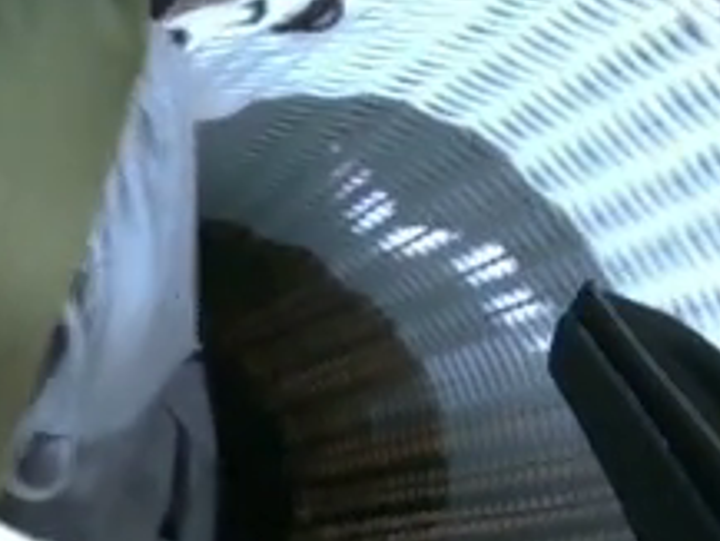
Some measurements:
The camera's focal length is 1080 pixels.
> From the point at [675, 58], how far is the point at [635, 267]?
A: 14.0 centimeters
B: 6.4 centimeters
A
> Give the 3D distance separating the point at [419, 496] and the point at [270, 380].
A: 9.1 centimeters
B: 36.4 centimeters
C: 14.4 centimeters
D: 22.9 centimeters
C
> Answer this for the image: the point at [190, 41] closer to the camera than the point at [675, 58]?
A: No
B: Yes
B
